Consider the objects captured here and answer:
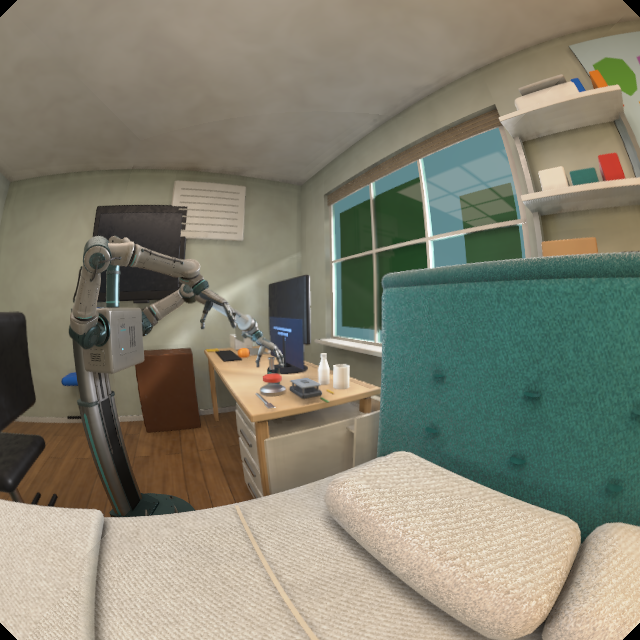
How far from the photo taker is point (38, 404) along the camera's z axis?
1.572 meters

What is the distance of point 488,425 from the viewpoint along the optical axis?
63.4 cm

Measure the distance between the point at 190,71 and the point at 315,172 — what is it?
1.877 metres

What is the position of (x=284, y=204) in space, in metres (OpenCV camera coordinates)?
(-0.429, -1.395, 2.983)

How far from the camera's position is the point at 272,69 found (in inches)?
45.15

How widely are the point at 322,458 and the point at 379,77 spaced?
7.555 ft

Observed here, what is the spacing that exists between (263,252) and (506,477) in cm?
289.5

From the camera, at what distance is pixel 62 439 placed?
1440 millimetres

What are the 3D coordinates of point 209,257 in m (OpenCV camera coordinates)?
(-1.165, -0.659, 2.583)

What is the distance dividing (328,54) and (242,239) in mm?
2039

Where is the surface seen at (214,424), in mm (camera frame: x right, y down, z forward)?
(-1053, 1043, 2367)

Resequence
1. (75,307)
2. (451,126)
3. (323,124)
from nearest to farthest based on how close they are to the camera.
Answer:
(75,307), (451,126), (323,124)

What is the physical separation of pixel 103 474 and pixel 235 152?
274.4cm

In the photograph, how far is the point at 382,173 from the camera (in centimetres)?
190.8

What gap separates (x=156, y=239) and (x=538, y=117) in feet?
10.097

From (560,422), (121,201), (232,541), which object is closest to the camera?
(560,422)

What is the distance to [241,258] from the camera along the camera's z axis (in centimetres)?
276.3

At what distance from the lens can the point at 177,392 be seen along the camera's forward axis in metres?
2.146

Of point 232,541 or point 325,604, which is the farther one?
point 232,541

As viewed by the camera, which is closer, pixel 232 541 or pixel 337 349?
pixel 232 541

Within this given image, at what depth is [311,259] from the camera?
2905mm

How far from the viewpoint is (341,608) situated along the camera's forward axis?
0.319 m

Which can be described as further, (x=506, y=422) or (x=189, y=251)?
(x=189, y=251)
